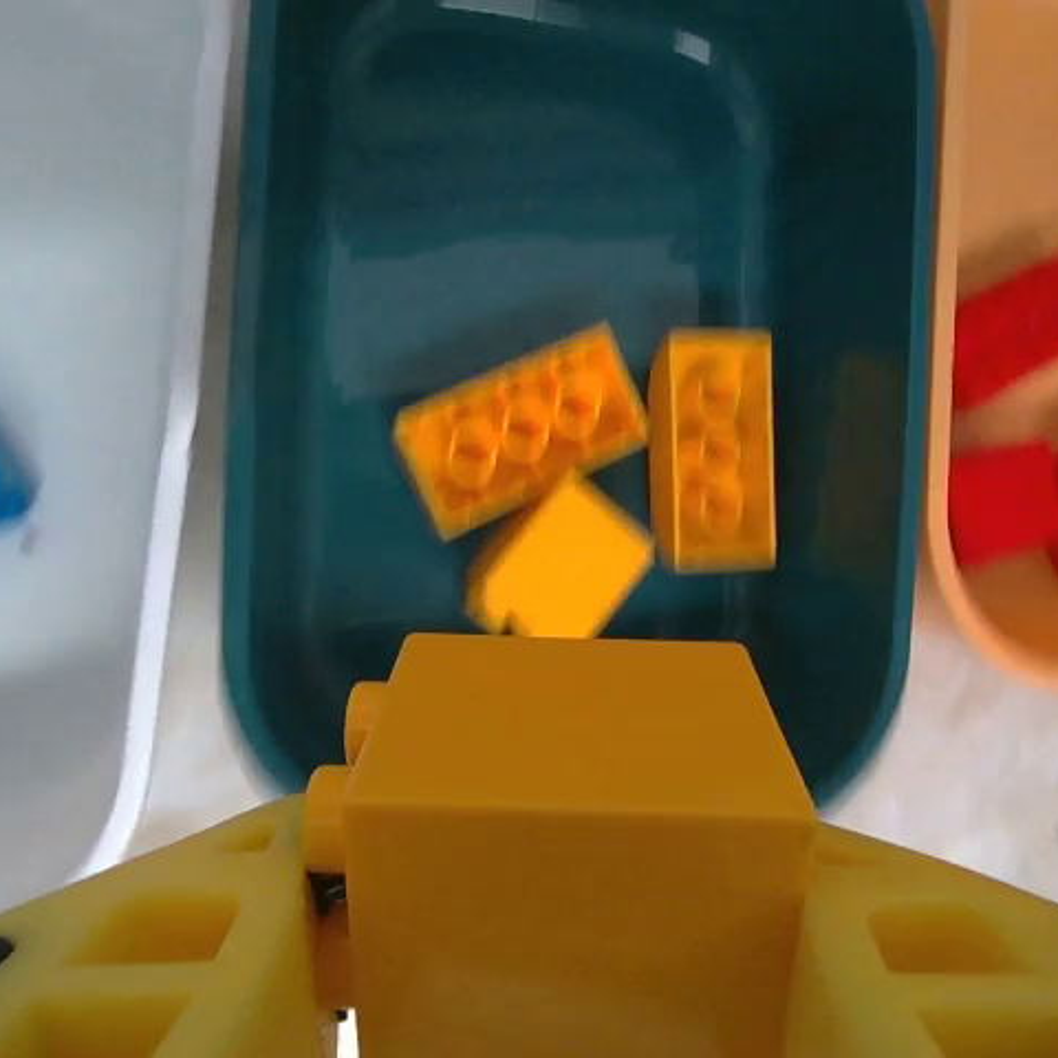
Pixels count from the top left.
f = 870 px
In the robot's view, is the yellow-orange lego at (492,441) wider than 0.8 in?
yes
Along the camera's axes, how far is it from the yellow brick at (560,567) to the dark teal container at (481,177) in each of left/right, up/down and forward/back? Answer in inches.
left: 0.9, up: 4.5 and forward: 1.0
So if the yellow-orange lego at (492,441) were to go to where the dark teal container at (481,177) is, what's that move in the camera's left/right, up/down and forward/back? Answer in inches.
left: 0.2, up: 3.1 and forward: 0.8
